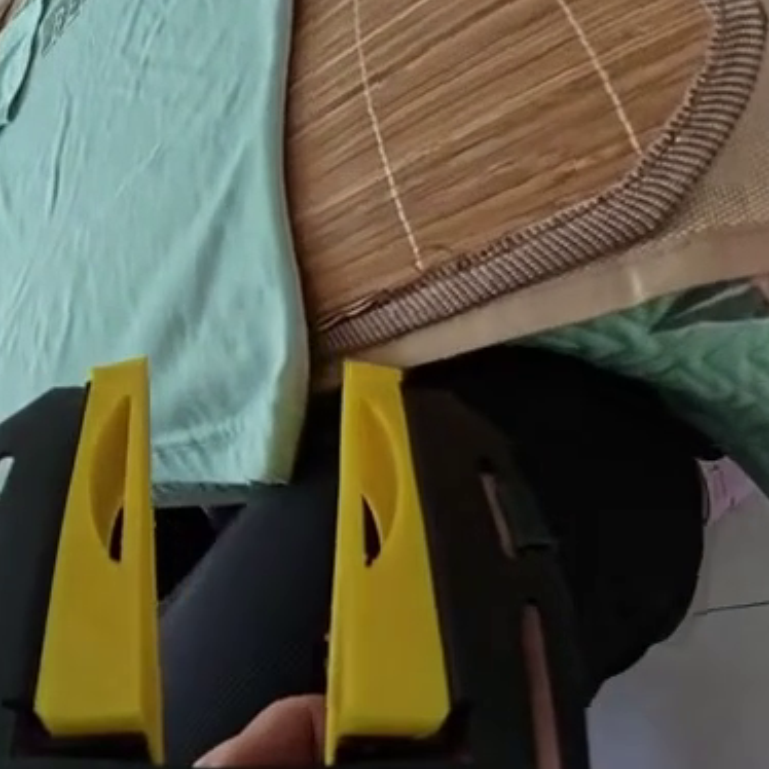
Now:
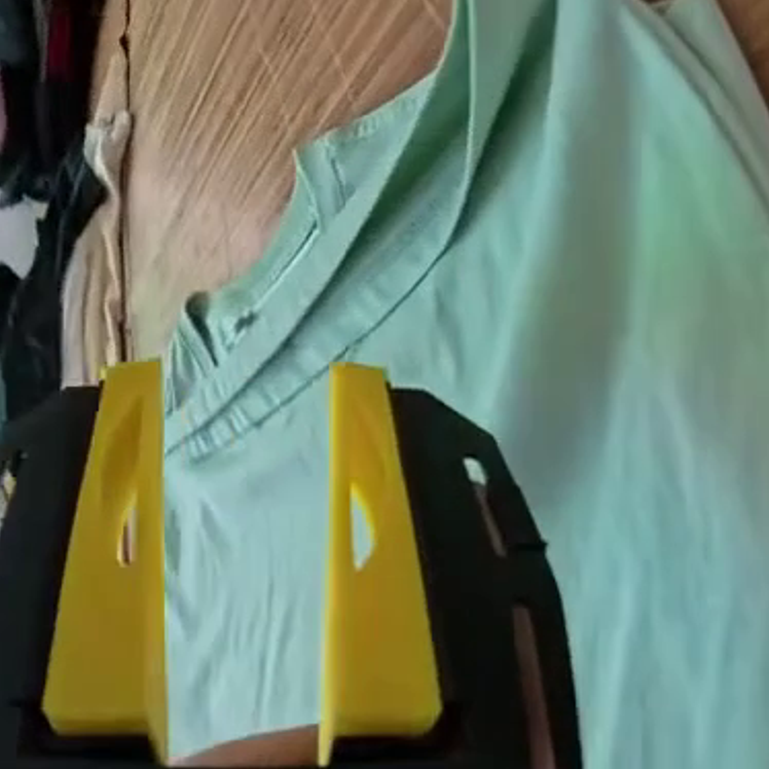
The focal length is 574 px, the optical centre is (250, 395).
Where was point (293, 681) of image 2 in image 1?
[12, 299]
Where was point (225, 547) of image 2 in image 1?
out of view
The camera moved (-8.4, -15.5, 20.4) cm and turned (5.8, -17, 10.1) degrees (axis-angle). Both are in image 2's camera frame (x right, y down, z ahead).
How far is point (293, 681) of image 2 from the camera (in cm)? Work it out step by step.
In image 1: (12, 299)
Lens distortion: too large to triangulate
Depth by eye ≈ 27.4 cm
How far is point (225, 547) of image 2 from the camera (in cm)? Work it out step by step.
In image 1: out of view, so can't triangulate
Depth by eye ≈ 38.9 cm
